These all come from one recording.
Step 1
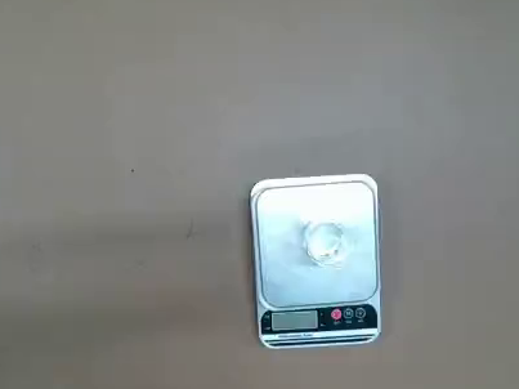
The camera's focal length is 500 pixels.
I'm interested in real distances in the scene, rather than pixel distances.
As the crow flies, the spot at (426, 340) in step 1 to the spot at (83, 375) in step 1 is 0.431 metres.
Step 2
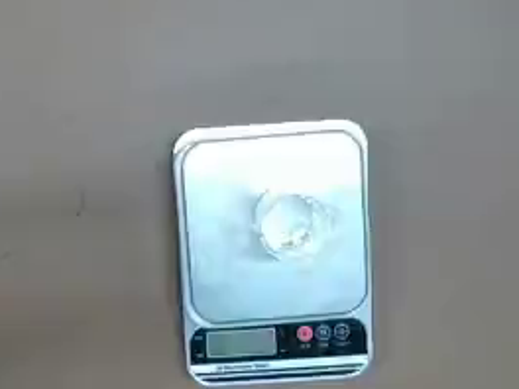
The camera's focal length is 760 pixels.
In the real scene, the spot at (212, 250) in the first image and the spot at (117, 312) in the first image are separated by 0.140 metres, point to point.
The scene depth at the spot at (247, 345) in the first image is 0.604 metres.
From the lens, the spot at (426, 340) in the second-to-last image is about 0.609 metres away.
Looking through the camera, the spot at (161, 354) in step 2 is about 0.607 metres away.
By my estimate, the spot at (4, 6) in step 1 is 0.581 metres from the camera.
